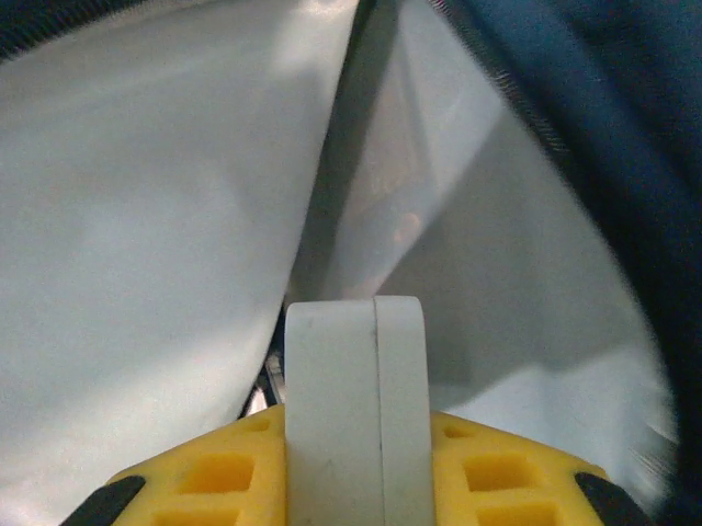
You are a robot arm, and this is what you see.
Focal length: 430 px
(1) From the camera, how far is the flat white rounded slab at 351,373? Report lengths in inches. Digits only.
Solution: 3.0
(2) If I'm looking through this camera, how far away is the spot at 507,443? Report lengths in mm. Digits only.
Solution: 73
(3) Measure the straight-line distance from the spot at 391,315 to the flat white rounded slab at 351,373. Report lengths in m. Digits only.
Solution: 0.012
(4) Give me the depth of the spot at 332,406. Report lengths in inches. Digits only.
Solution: 2.9
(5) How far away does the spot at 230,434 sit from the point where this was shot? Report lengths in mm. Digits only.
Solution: 77
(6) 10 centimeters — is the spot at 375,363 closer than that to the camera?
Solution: yep
